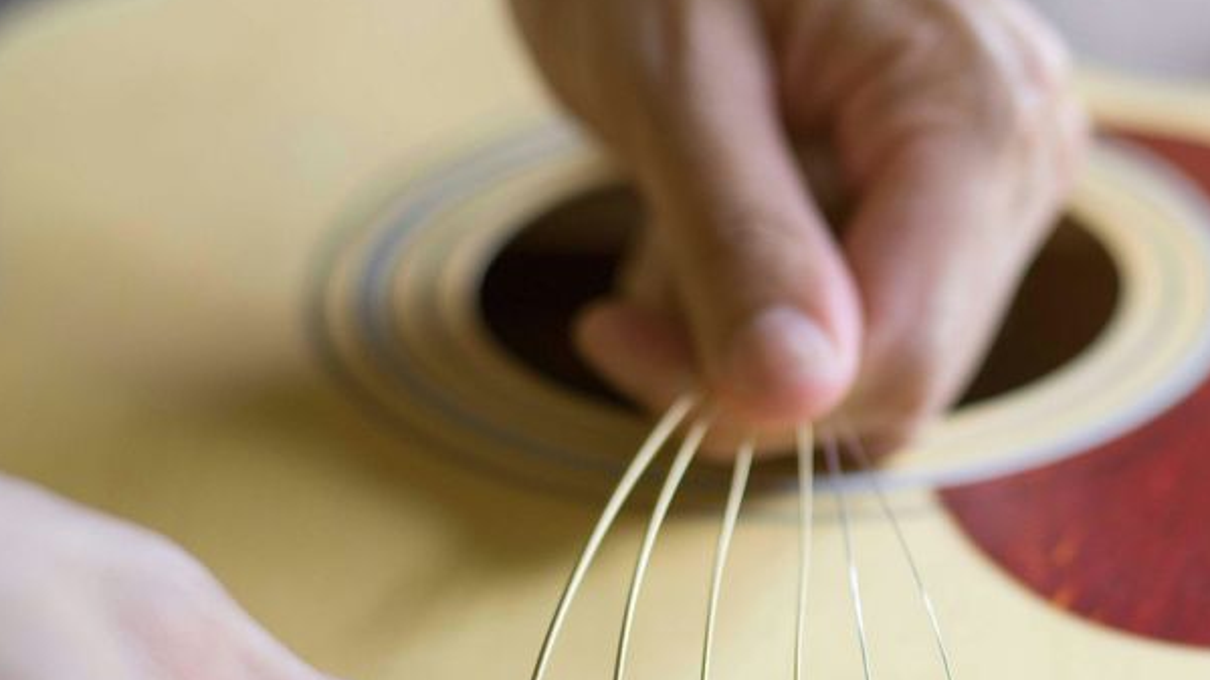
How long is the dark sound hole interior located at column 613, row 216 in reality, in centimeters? 10.5 centimeters or so.
